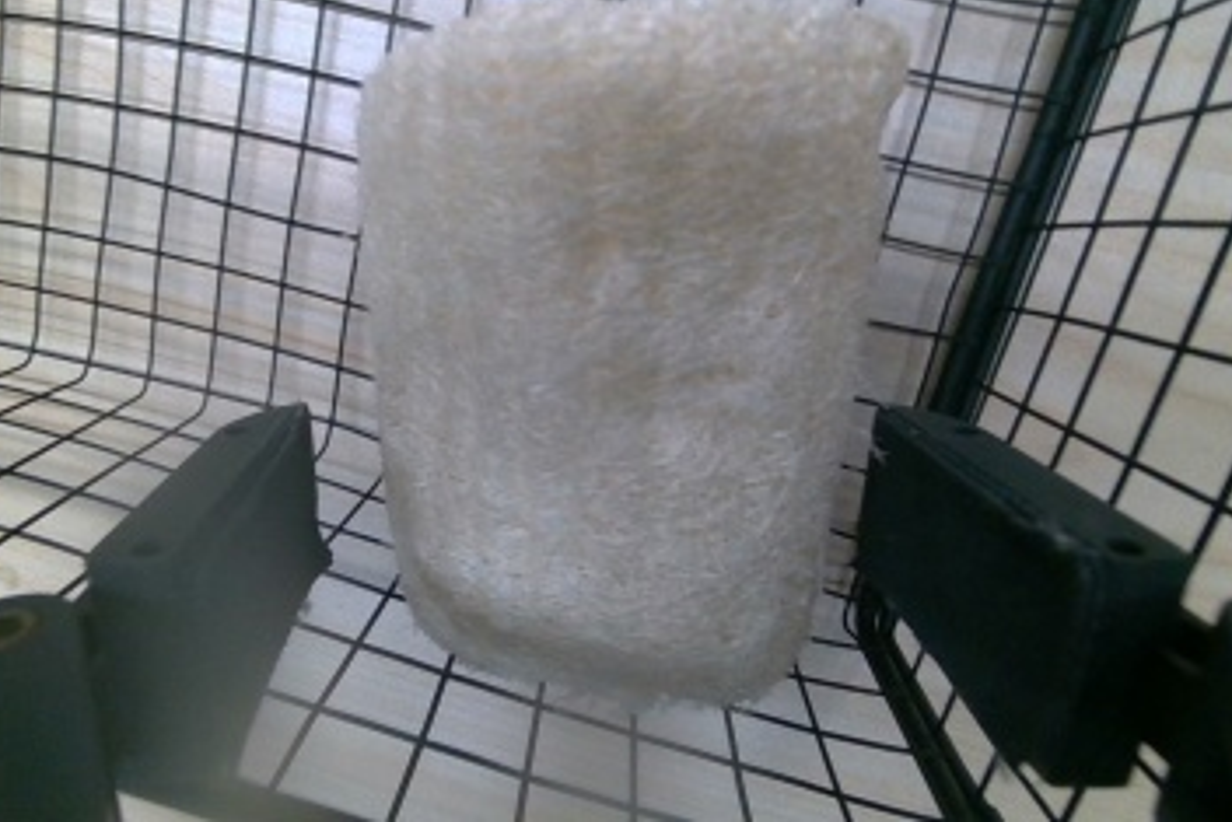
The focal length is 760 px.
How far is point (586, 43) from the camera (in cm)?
6.8
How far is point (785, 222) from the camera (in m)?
0.075
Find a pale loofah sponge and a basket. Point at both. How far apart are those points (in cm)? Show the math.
Pale loofah sponge: pixel (621, 176), depth ≈ 7.2 cm
Basket: pixel (71, 236), depth ≈ 15.4 cm
Difference across the image ≈ 10.2 cm
Depth difference = 15.4 - 7.2 = 8.2 cm
Straight-line distance = √(difference across the image² + depth difference²) = √(10.2² + 8.2²) = 13.1 cm
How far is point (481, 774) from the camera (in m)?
0.165
